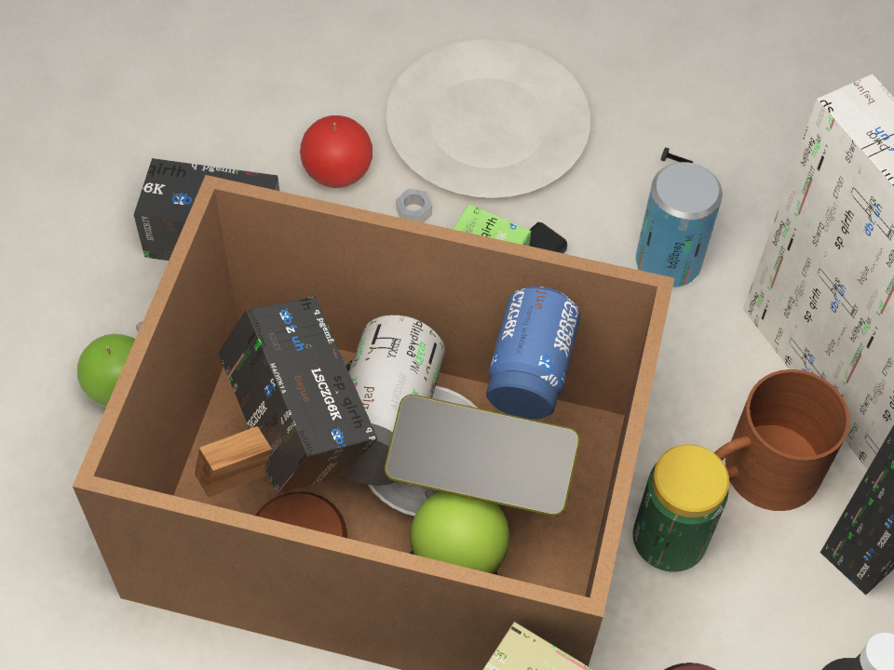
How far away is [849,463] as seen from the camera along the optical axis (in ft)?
4.55

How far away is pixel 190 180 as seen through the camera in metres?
1.45

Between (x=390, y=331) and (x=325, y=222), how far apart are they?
4.40 inches

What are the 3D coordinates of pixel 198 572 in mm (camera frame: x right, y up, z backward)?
(-197, -189, -1203)

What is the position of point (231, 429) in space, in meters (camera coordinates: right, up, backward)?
(-0.198, -0.087, -1.389)

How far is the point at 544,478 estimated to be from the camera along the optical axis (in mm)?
1210

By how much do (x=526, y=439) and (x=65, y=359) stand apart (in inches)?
18.80

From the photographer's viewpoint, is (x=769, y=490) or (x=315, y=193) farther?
(x=315, y=193)

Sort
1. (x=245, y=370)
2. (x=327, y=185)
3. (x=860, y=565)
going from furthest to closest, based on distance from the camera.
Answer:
(x=327, y=185), (x=860, y=565), (x=245, y=370)

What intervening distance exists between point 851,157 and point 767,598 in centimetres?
39.1

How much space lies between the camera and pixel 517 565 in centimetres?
132.5

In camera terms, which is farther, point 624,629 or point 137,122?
point 137,122

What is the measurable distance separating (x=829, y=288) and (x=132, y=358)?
1.953ft

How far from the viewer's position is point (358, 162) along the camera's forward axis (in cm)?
150.0

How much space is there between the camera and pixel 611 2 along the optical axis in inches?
66.36

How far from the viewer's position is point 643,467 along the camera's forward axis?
1.38m

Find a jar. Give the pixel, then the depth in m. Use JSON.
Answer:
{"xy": [533, 352], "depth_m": 1.193}

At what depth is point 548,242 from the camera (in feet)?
4.88
